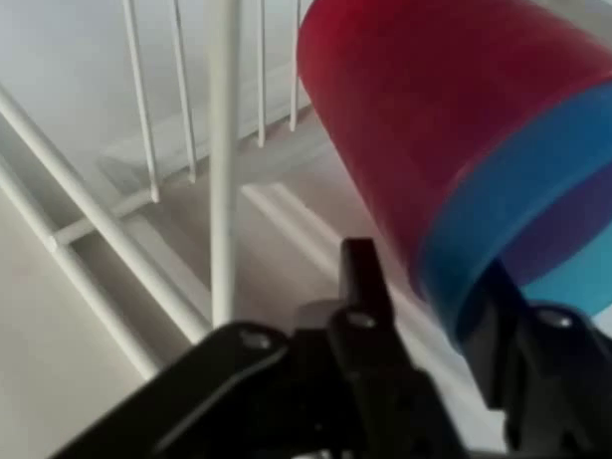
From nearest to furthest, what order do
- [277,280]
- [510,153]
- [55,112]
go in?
[510,153]
[277,280]
[55,112]

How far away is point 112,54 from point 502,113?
0.664ft

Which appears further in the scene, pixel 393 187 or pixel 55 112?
pixel 55 112

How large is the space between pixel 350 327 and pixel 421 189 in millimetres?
42

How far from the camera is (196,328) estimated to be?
206 mm

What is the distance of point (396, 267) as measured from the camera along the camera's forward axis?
0.226 m

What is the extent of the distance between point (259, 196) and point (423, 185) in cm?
10.4

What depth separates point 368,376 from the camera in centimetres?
10.4

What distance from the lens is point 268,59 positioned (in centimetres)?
29.6

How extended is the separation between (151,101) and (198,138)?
2.9 cm

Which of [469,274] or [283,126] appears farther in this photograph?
[283,126]

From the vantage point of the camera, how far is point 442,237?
15.0 centimetres

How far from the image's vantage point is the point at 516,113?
14.7cm

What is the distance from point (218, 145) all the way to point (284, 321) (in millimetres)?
86

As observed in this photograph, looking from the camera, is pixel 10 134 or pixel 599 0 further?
pixel 599 0

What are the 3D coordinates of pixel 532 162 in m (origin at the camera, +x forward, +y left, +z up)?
(0.142, -0.044, 0.013)

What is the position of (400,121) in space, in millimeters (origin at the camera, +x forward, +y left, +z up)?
(163, -21, 24)

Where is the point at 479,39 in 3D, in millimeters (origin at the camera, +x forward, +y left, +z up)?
(163, -39, 43)

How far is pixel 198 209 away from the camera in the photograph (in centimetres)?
24.6

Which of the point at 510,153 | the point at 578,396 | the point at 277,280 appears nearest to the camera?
the point at 578,396

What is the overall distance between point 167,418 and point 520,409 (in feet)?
0.213

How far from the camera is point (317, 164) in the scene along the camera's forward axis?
26.0cm

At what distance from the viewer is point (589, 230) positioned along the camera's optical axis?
7.45 inches
